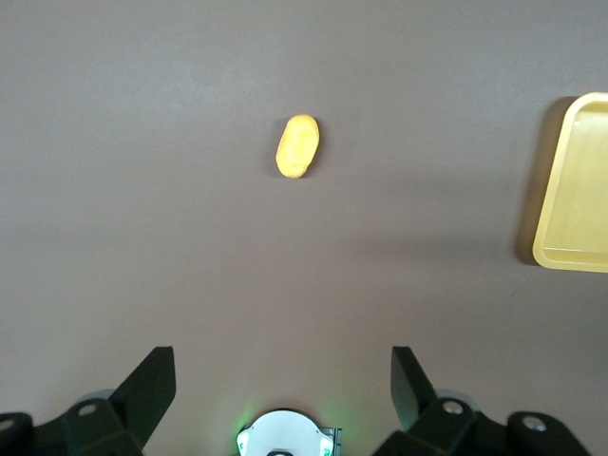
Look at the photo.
<question>What's the camera depth reading for the surface at 280,245? (in cm)</question>
<answer>Approximately 61.1 cm</answer>
<question>What's the depth to the surface at 32,120? (in cm)</question>
<answer>Approximately 58.5 cm</answer>
<question>Now find how far the surface at 351,403 is from the surface at 169,301. (in cm)</question>
<answer>Approximately 38.1 cm</answer>
<question>What's the depth of the surface at 169,301 in this frame? (in cm)</question>
<answer>Approximately 65.0 cm</answer>
<question>i need the depth for the surface at 308,279
(in cm)</question>
<answer>Approximately 62.3 cm</answer>
<question>Could you work out the distance between the surface at 32,120 and the surface at 45,207? (in cm)</question>
<answer>Approximately 14.3 cm</answer>
<question>Compute the depth of the surface at 272,430 in camera coordinates. (in cm)</question>
<answer>Approximately 68.5 cm</answer>
<question>Looking at this photo, what's the depth of the surface at 45,207? (in cm)</question>
<answer>Approximately 62.1 cm</answer>
